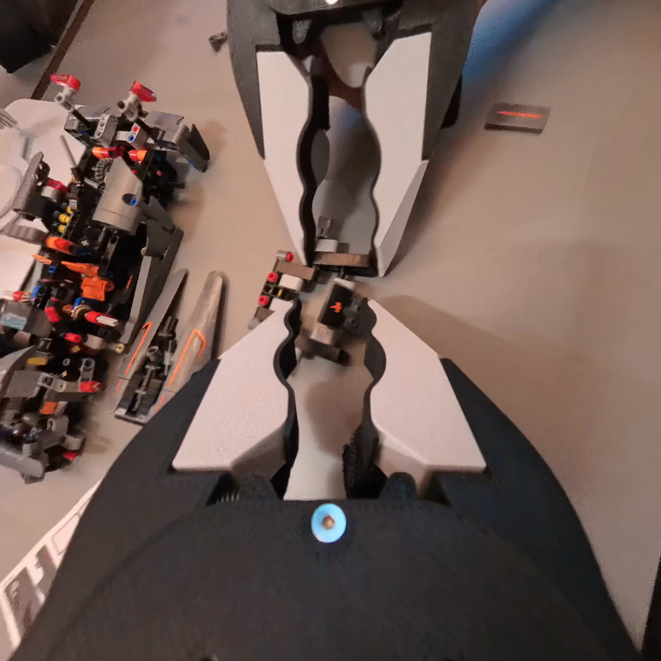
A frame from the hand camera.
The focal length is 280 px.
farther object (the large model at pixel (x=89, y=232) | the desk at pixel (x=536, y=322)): The large model.
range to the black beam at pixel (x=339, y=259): 17 cm.
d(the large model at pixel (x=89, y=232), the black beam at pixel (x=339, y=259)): 18 cm.
